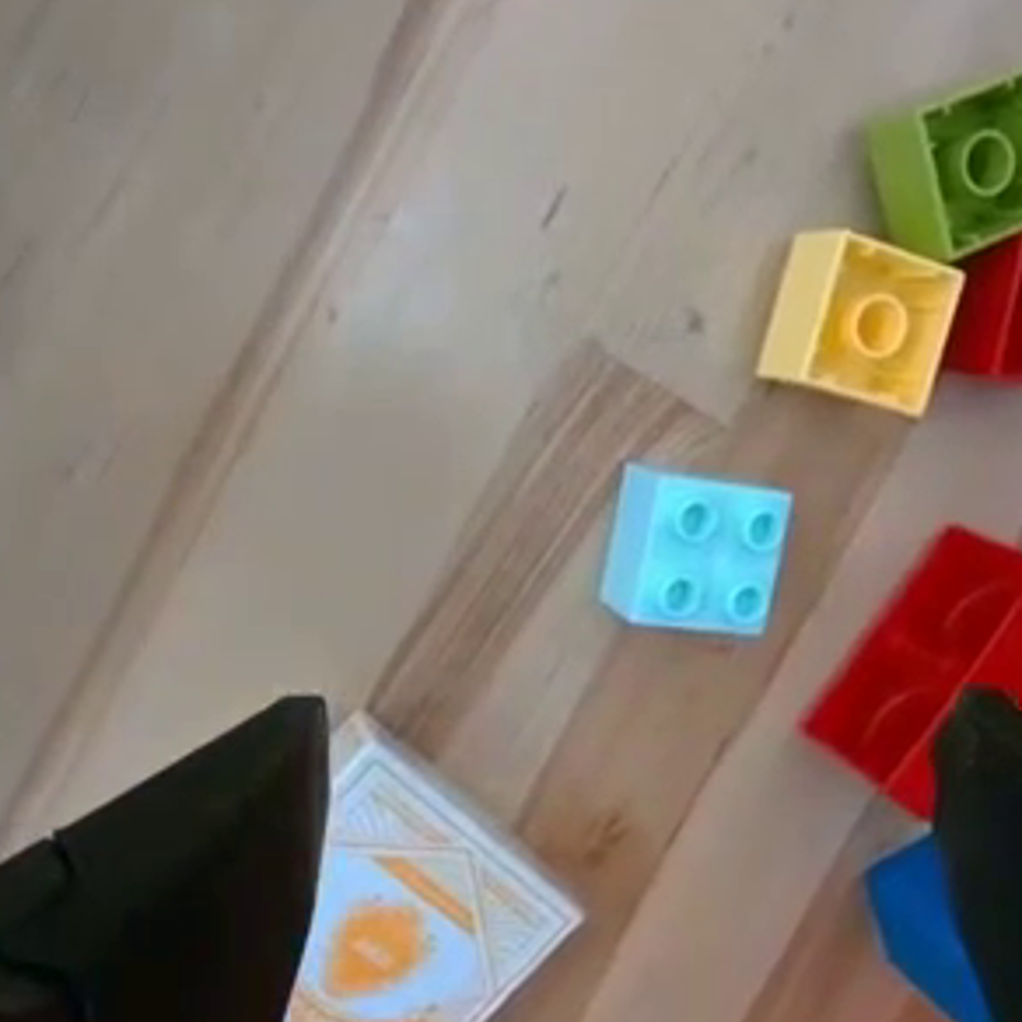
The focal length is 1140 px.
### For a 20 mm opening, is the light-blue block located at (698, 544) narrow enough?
No.

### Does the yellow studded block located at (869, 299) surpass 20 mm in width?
Yes.

